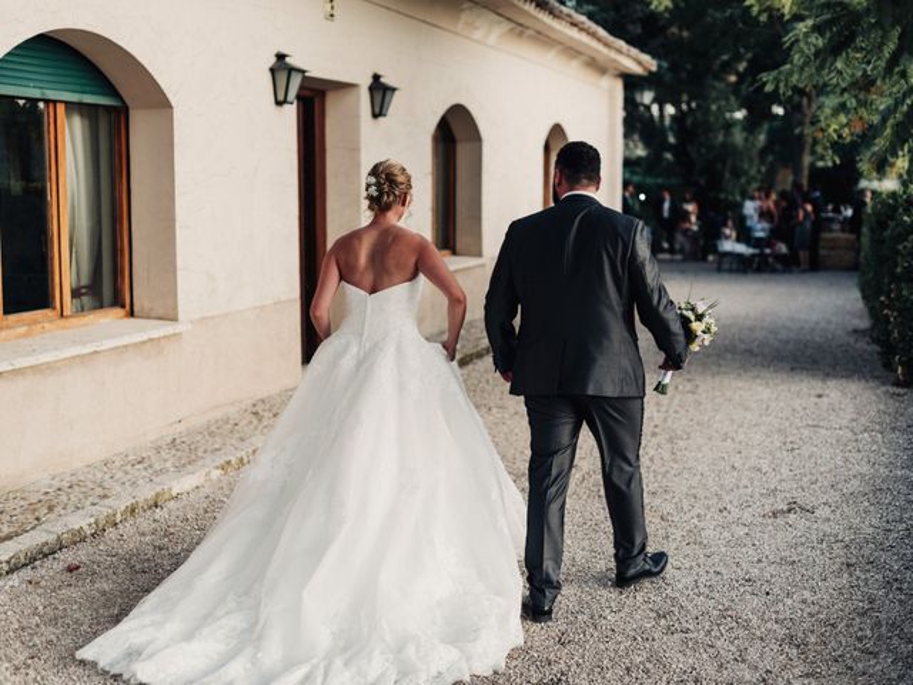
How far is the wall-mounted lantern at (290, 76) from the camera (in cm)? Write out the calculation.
Edges: (282, 52), (282, 106)
True size ≈ 42.2 cm
Apparent size = 106 − 52 = 54 px
Focal length ≈ 1200 px
Depth = focal length × true size / apparent size = 1200 × 42.2 / 54 = 937.8 cm
